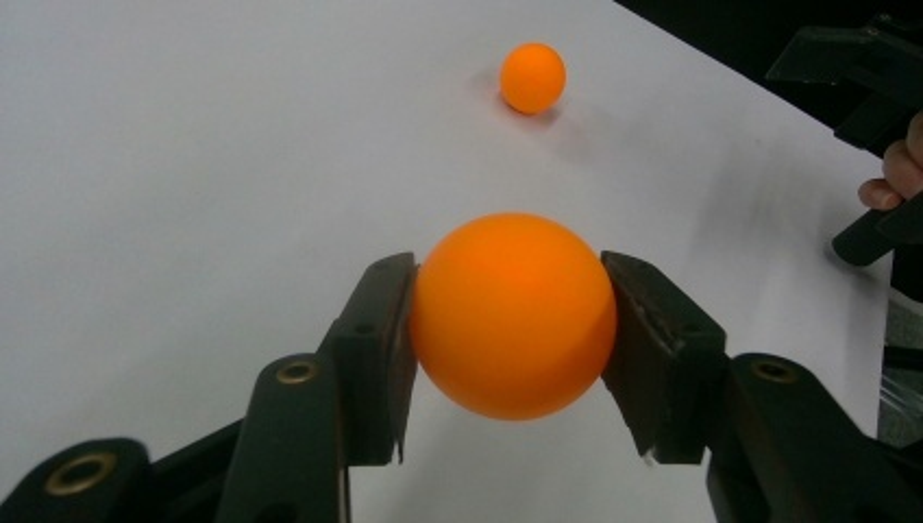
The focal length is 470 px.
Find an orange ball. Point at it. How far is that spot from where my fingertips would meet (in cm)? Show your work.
Where the fingertips would meet: at (502, 293), depth ≈ 11.4 cm
Orange ball: at (514, 297), depth ≈ 7.2 cm
Ahead = object depth - fingertip depth = 7.2 - 11.4 = -4.2 cm
Right of the fingertips ≈ -0.2 cm
Down from the fingertips ≈ -0.2 cm
Straight-line distance = sqrt(ahead^2 + right^2 + down^2) = sqrt((-4.2)^2 + (-0.2)^2 + (-0.2)^2) = 4.2 cm
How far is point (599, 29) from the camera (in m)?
0.388
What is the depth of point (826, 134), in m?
0.386
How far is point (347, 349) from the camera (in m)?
0.068
